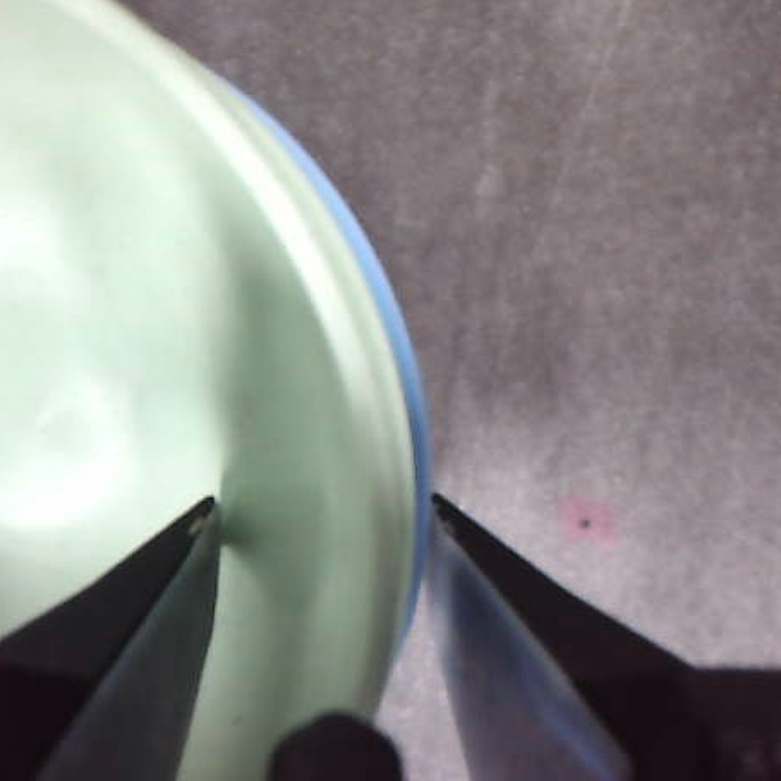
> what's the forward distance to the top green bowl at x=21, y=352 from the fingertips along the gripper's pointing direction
0.032 m.
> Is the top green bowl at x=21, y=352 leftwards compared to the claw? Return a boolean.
True
